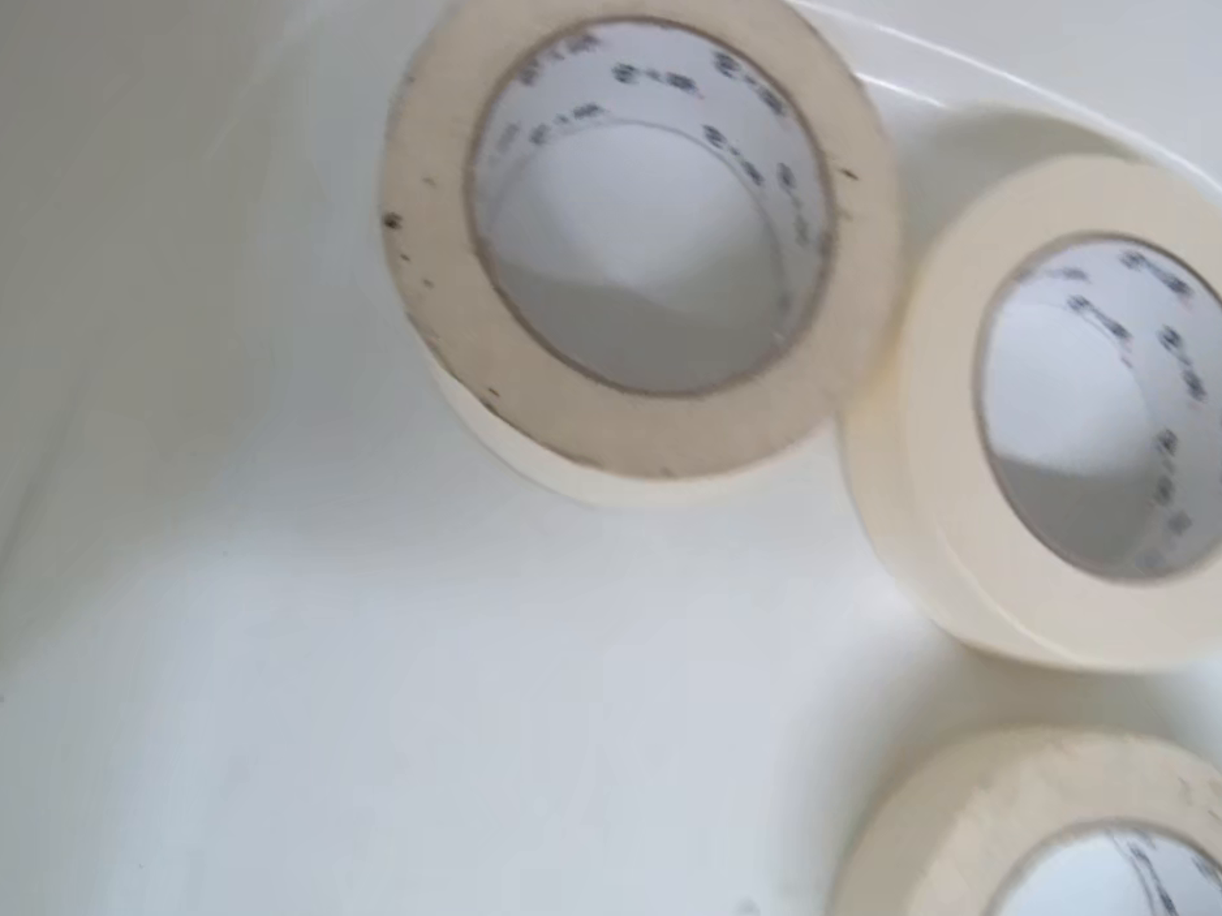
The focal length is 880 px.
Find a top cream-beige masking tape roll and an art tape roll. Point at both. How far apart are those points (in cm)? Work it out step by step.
Top cream-beige masking tape roll: pixel (637, 167), depth ≈ 22.6 cm
Art tape roll: pixel (1097, 530), depth ≈ 24.5 cm
Offset in the image plane ≈ 15.4 cm
Depth offset = 24.5 - 22.6 = 1.9 cm
Total distance = √(offset in the image plane² + depth offset²) = √(15.4² + 1.9²) = 15.5 cm
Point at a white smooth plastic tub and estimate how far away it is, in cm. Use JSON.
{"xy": [142, 726], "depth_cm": 18.3}
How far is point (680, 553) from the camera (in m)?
0.218
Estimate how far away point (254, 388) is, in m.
0.197
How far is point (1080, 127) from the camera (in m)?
0.243
